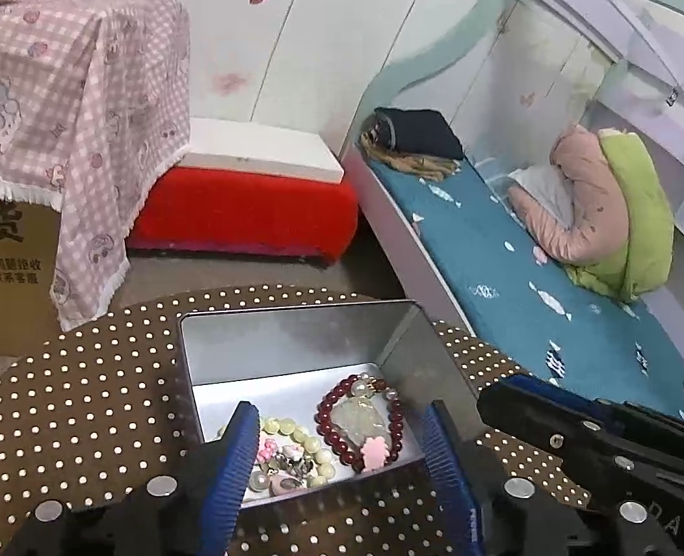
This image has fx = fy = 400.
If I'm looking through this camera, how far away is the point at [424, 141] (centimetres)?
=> 133.3 centimetres
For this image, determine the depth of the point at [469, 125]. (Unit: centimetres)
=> 162.2 centimetres
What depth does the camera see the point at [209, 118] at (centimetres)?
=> 130.6 centimetres
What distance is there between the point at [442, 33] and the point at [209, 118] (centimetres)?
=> 92.0 centimetres
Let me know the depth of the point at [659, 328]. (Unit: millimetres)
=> 1332 millimetres
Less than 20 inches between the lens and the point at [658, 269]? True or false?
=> False
